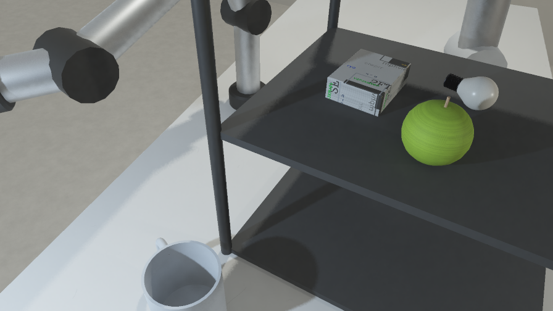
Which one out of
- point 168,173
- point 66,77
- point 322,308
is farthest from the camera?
point 168,173

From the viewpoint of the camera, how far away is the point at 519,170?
377 millimetres

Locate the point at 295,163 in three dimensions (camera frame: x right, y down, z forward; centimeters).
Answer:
(1.8, 0.8, 38.3)

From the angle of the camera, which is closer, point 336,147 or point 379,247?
point 336,147

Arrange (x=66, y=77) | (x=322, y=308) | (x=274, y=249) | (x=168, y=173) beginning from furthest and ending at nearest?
(x=168, y=173) > (x=274, y=249) > (x=322, y=308) > (x=66, y=77)

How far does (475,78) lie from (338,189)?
0.263 metres

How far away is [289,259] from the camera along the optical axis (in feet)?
1.739

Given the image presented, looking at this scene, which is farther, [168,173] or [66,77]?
[168,173]

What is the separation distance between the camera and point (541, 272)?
1.712ft

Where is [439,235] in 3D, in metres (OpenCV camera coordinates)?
(0.226, 0.111, 0.564)

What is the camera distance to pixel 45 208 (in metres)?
1.797

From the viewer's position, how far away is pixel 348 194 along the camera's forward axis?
2.032ft

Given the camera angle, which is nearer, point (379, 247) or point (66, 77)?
point (66, 77)

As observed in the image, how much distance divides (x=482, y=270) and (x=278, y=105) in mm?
341

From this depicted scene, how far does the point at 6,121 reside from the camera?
7.462ft

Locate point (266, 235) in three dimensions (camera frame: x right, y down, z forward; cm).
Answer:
(-1.3, 11.0, 55.9)

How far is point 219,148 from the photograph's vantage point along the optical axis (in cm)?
42.3

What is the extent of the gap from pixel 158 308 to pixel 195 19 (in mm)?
272

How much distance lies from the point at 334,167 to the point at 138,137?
1978mm

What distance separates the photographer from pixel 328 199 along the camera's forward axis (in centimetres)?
61.1

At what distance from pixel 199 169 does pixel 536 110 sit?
474 millimetres

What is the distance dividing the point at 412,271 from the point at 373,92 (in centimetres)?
24.5

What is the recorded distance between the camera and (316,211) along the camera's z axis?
0.592 meters
